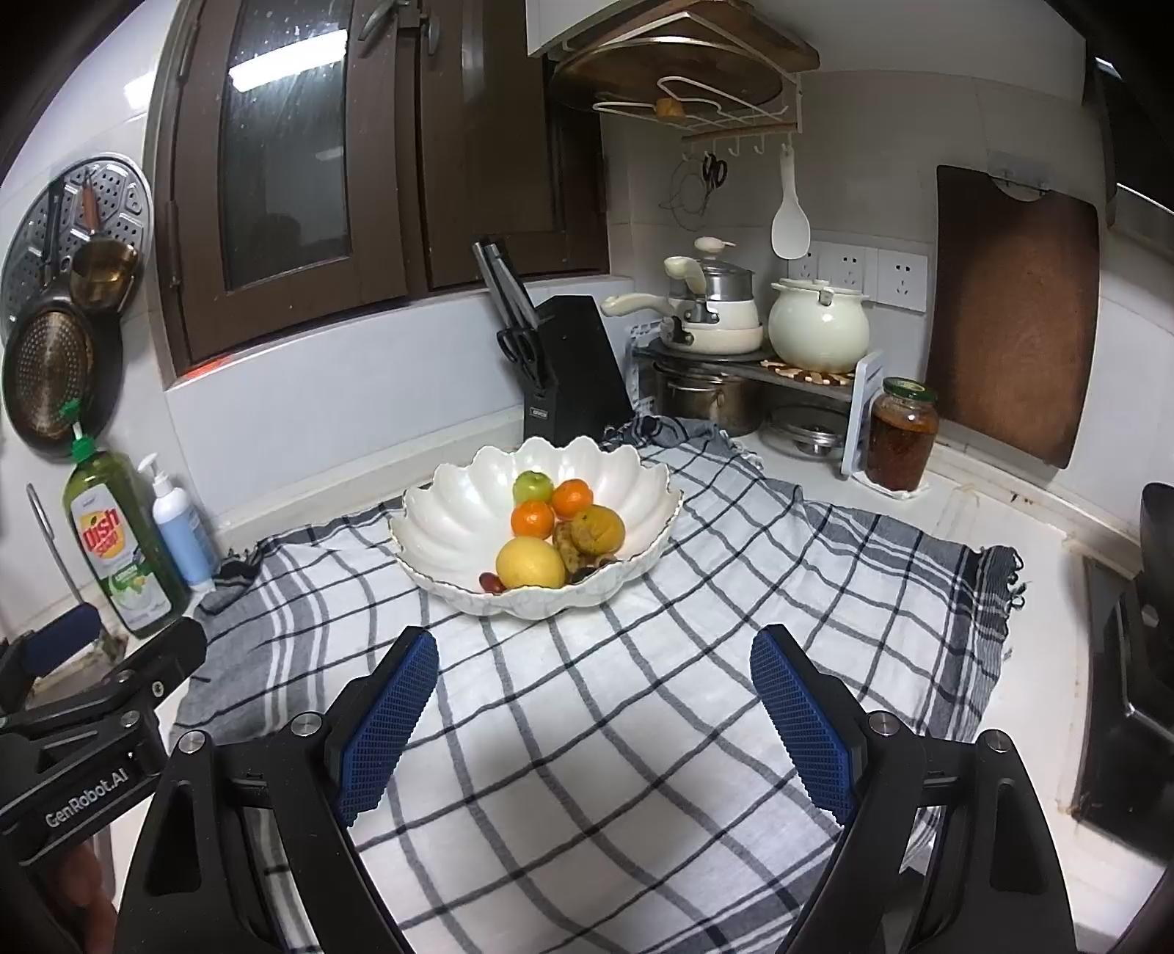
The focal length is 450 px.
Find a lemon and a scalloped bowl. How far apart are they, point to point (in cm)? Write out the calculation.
Lemon: at (527, 561), depth ≈ 37.1 cm
Scalloped bowl: at (450, 531), depth ≈ 48.2 cm
Gap across the image ≈ 10.5 cm
Depth gap = 48.2 - 37.1 = 11.1 cm
Total distance = √(gap across the image² + depth gap²) = √(10.5² + 11.1²) = 15.3 cm
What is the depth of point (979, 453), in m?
0.522
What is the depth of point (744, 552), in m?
0.451
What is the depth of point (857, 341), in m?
0.534
